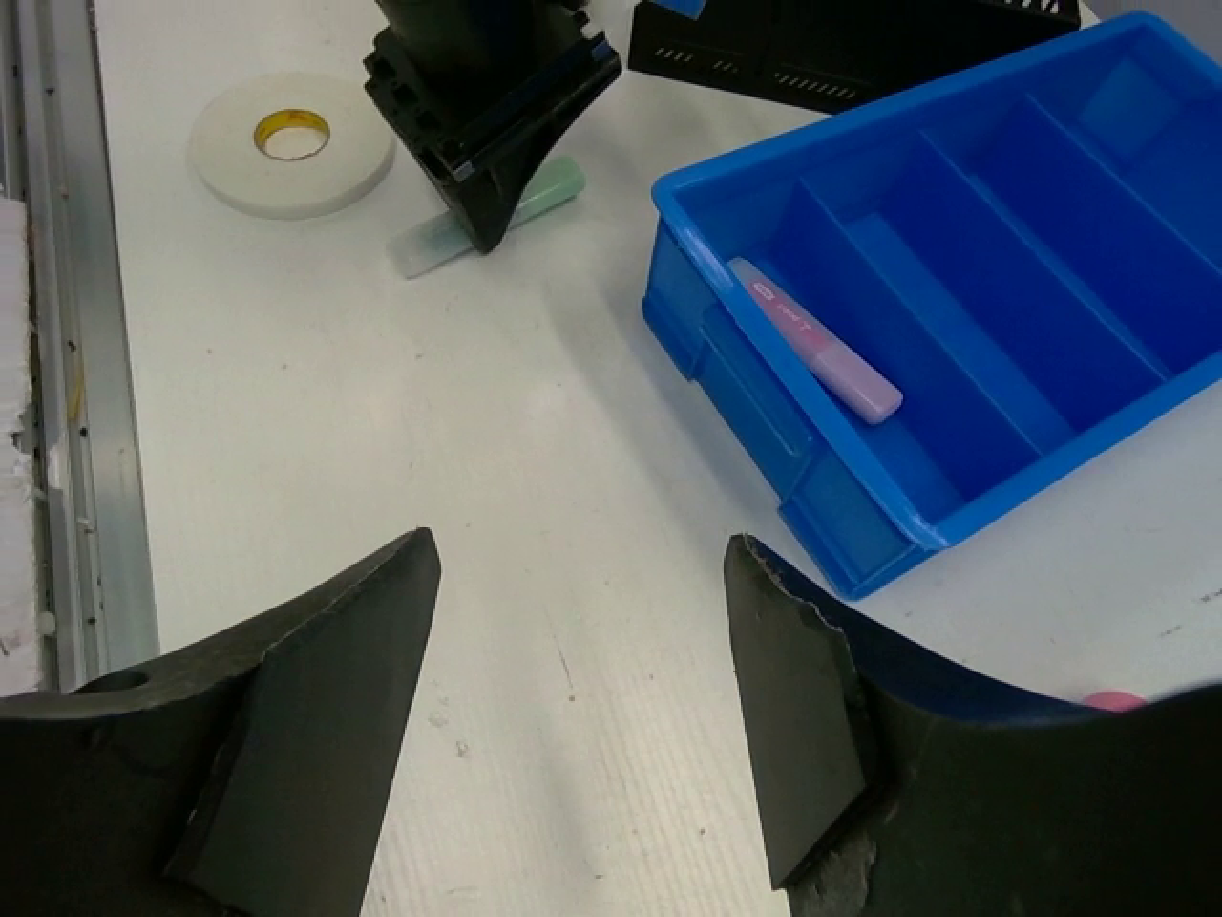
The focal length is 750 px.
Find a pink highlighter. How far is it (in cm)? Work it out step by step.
Location: (829, 358)
Edge pixels: (730, 265), (891, 414)
Size in the image = sqrt((891 - 730)^2 + (414 - 265)^2) = 219 px
True size ≈ 11.4 cm
Depth = focal length * true size / size in the image = 750 * 11.4 / 219 = 39.0 cm
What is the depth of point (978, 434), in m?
0.331
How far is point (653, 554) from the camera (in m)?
0.342
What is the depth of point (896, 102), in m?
0.368
